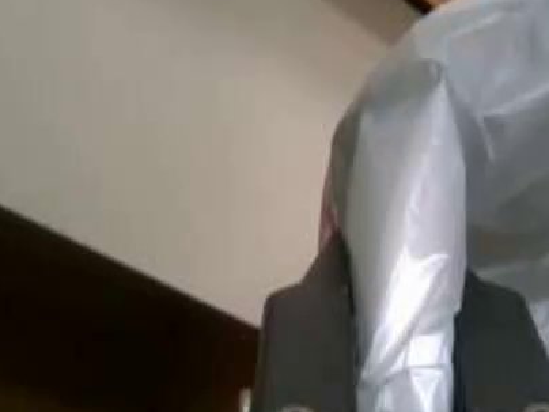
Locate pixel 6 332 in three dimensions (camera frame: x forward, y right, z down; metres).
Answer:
(0.600, -0.237, 0.085)

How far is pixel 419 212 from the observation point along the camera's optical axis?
4.76 inches

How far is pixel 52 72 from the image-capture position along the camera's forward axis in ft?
0.942

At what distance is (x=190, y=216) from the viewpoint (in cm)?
31.6

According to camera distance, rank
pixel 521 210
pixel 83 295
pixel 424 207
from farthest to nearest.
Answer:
pixel 83 295
pixel 521 210
pixel 424 207

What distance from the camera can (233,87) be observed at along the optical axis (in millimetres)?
301

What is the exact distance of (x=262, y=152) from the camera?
312 mm

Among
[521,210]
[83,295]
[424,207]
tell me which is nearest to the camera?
[424,207]

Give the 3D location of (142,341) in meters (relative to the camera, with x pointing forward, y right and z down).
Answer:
(0.676, -0.133, 0.103)

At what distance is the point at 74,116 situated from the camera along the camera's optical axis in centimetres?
29.4

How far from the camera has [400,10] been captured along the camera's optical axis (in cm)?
29.9

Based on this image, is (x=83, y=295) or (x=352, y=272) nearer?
(x=352, y=272)

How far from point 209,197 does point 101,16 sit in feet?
0.249

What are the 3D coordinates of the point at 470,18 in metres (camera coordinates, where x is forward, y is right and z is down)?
(0.138, 0.041, -0.029)

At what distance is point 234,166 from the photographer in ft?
1.024

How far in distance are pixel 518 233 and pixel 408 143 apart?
44 millimetres

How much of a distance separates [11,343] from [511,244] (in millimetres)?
530

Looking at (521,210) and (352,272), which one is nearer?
(352,272)

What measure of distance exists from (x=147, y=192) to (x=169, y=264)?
0.096ft

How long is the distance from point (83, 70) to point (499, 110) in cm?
20.0

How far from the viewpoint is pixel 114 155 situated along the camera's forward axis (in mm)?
302

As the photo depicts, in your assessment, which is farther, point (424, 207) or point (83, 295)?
point (83, 295)

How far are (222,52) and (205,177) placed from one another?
4.4 cm
